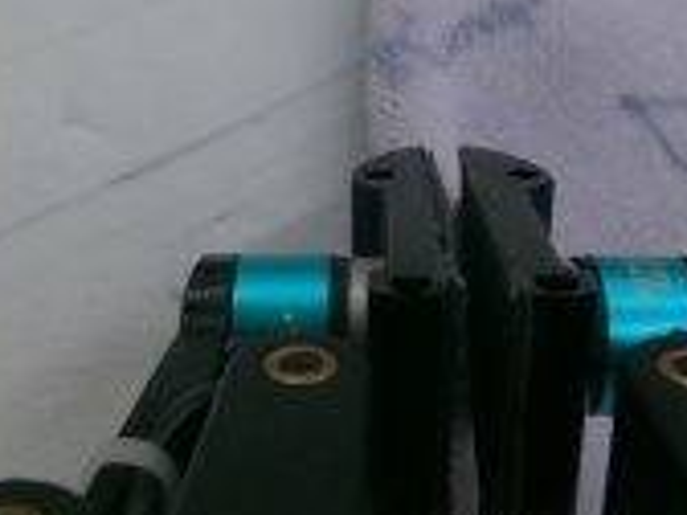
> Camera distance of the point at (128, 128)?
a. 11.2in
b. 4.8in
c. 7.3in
b
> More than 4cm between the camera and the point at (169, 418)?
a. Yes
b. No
a
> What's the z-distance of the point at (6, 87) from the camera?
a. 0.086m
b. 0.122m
b
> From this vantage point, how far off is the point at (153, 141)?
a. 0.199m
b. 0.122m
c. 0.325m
b
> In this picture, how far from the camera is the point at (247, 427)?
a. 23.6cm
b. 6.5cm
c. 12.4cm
b
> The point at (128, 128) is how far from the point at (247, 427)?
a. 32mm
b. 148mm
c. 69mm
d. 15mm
c
